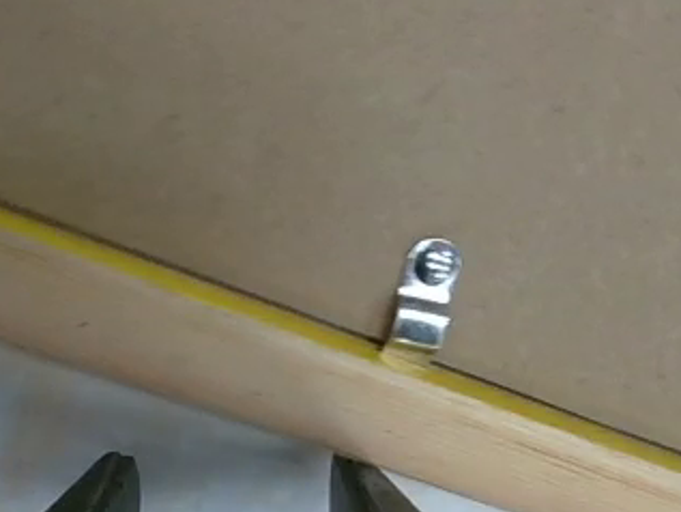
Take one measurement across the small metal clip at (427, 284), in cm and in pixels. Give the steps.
Real size: about 1.9 cm
Edge pixels: (410, 358), (439, 239)
Size in pixels = sqrt((439 - 410)^2 + (358 - 239)^2) = 122 px
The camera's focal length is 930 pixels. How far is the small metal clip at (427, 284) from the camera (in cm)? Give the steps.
Distance = focal length * real size / size in pixels = 930 * 1.9 / 122 = 14.5 cm
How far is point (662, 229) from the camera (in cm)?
13.9
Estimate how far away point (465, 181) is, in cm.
13.6
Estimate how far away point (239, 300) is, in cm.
14.1
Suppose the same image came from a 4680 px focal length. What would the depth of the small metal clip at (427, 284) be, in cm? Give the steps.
Distance = focal length * real size / size in pixels = 4680 * 1.9 / 122 = 72.9 cm
